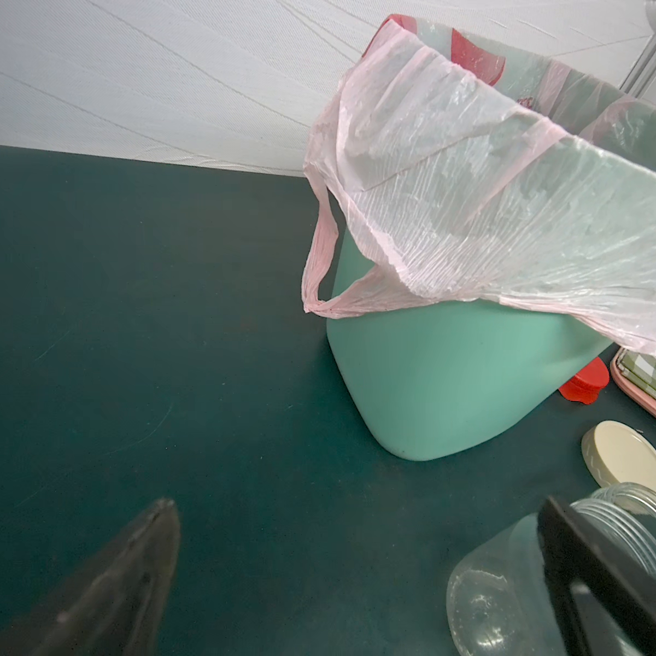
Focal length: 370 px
1. How close are the fingertips to the beige lid at 620,456, distance-wise?
Roughly 38.6 cm
2. what sideways move puts the gripper in line with the red lid at 583,388?
25.8 cm right
3. What is the forward (approach-axis) distance from the jaw tips to the red lid at 583,388?
Roughly 27.6 cm
